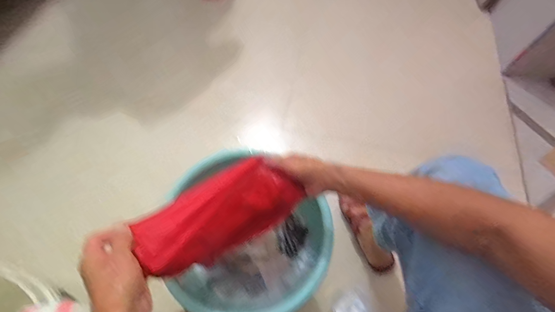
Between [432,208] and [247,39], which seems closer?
[432,208]

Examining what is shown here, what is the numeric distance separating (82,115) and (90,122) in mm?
39

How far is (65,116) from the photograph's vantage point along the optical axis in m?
1.028

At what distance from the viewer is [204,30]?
1.179m

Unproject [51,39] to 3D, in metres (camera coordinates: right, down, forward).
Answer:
(-0.877, -0.451, 1.095)

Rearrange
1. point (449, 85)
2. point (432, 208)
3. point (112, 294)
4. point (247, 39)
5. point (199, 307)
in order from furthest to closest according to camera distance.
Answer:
point (247, 39)
point (449, 85)
point (199, 307)
point (432, 208)
point (112, 294)

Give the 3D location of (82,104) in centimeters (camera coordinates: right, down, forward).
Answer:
(-72.8, -19.1, 105.5)

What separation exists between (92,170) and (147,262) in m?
0.828

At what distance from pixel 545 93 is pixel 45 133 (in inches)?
70.82

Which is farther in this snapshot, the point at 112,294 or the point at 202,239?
the point at 202,239

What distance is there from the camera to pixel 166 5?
1227 millimetres

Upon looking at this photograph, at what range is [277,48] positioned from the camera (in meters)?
1.091

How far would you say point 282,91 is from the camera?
104.6cm

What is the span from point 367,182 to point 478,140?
76.7 cm

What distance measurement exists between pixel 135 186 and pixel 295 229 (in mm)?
619

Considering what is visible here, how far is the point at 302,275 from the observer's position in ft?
2.050

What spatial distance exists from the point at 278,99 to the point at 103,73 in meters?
0.701

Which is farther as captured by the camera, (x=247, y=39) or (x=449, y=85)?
(x=247, y=39)

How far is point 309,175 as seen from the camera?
43.9 centimetres

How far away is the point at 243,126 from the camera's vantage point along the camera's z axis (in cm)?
107.7

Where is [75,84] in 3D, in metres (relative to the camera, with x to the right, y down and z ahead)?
(-0.770, -0.274, 1.080)

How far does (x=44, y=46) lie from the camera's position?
1.078m

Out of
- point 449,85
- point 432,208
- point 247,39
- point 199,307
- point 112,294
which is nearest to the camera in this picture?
point 112,294
